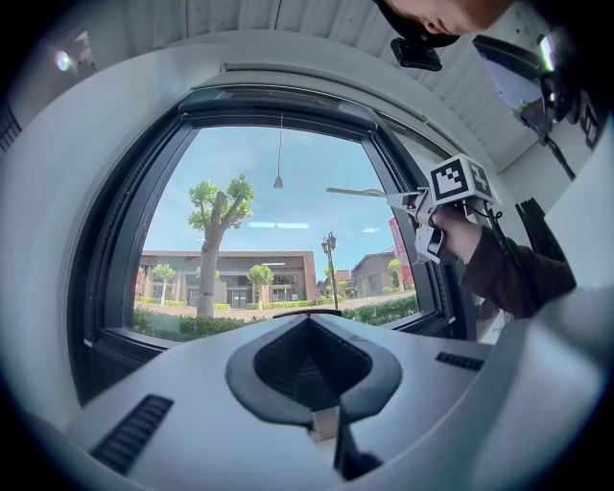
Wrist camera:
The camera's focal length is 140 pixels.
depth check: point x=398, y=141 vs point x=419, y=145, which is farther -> point x=419, y=145
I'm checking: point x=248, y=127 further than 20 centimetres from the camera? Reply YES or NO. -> YES
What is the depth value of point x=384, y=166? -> approx. 46.5 centimetres
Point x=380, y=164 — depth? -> approx. 48.4 centimetres
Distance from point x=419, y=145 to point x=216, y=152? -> approx. 188.2 centimetres
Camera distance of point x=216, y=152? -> approx. 41.2 centimetres
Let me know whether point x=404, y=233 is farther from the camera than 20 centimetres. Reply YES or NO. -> YES
